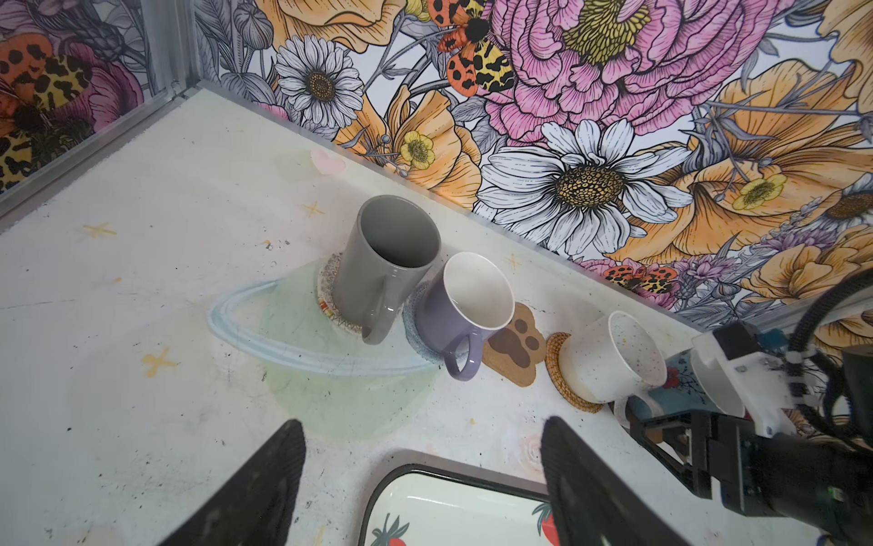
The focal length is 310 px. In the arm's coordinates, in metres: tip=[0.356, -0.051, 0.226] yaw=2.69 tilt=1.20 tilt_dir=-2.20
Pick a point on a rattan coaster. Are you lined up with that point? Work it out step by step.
Rattan coaster: at (562, 373)
Where the gripper would land if lowered vertically: (308, 500)
Error right in the picture ≈ 0.309 m
Error up in the picture ≈ 0.139 m
Picture right, in the arm's axes = (cos(yaw), sin(yaw)) = (cos(2.69), sin(2.69)) = (-0.900, 0.436)
Picture up, in the arm's axes = (-sin(yaw), cos(yaw)) = (-0.436, -0.900)
Move = error right × picture right + error up × picture up = 0.309 × (-0.900, 0.436) + 0.139 × (-0.436, -0.900) = (-0.339, 0.010) m
Goal = tip + move = (0.356, -0.051) + (-0.339, 0.010) = (0.017, -0.041) m
Distance to move = √((-0.339)² + 0.010²) = 0.339 m
Lined up (within 0.02 m)? 0.339 ≥ 0.02, so no
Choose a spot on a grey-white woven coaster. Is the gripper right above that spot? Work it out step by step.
Grey-white woven coaster: at (326, 292)
Where the gripper would land if lowered vertically: (308, 500)
Error right in the picture ≈ -0.023 m (measured parallel to the ground, though from here the point appears right of the landing spot)
Error up in the picture ≈ 0.172 m
Picture right, in the arm's axes = (cos(yaw), sin(yaw)) = (cos(2.69), sin(2.69)) = (-0.900, 0.436)
Picture up, in the arm's axes = (-sin(yaw), cos(yaw)) = (-0.436, -0.900)
Move = error right × picture right + error up × picture up = -0.023 × (-0.900, 0.436) + 0.172 × (-0.436, -0.900) = (-0.054, -0.165) m
Goal = tip + move = (0.356, -0.051) + (-0.054, -0.165) = (0.302, -0.216) m
Distance to move = √((-0.054)² + (-0.165)²) = 0.174 m
Lined up (within 0.02 m)? 0.174 ≥ 0.02, so no
